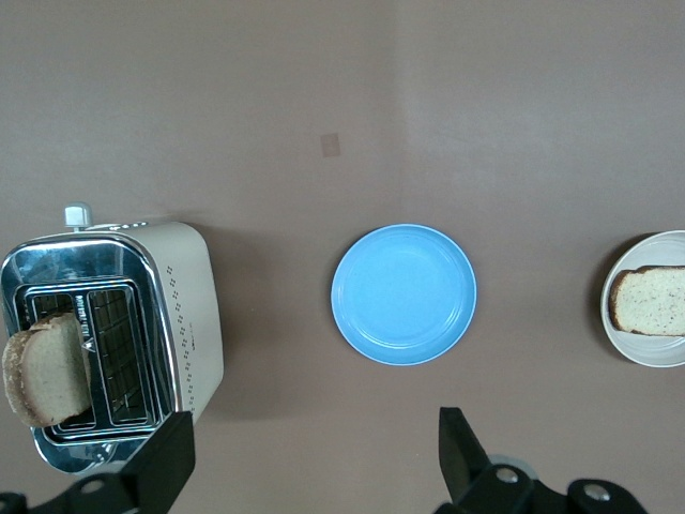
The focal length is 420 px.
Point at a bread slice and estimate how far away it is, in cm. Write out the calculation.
Pixel: (46, 374)
Edge pixels: (37, 322), (53, 424)
Apparent span = sqrt((53 - 37)**2 + (424 - 322)**2) = 103 px
Real span ~ 9.6 cm
Distance from the camera = focal length * real span / apparent span = 420 * 9.6 / 103 = 39.1 cm
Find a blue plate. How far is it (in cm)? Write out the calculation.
Pixel: (402, 295)
Edge pixels: (332, 294), (475, 294)
Apparent span = 475 - 332 = 143 px
Real span ~ 19.7 cm
Distance from the camera = focal length * real span / apparent span = 420 * 19.7 / 143 = 57.9 cm
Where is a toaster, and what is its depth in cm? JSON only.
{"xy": [134, 281], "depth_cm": 39.1}
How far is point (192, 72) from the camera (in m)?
0.531
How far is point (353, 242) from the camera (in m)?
0.574
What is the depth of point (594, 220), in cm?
57.8
